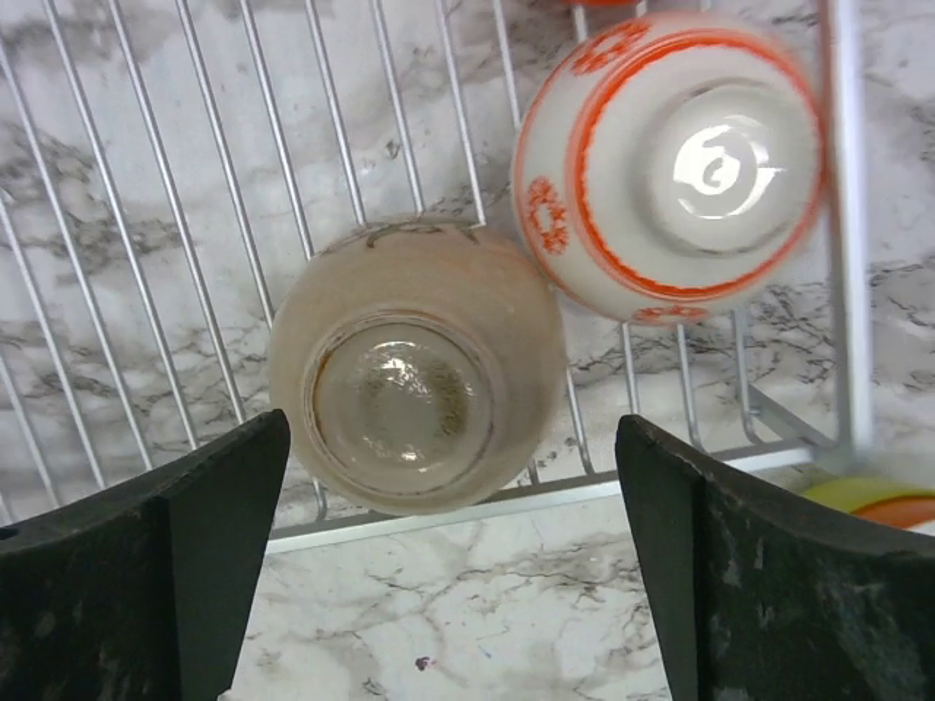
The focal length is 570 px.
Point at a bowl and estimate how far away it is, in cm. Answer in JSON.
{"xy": [666, 175], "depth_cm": 16.1}
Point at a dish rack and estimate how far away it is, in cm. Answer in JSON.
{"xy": [799, 444], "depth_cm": 22.2}
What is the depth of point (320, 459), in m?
0.18
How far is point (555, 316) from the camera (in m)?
0.21
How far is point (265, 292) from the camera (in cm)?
27.6
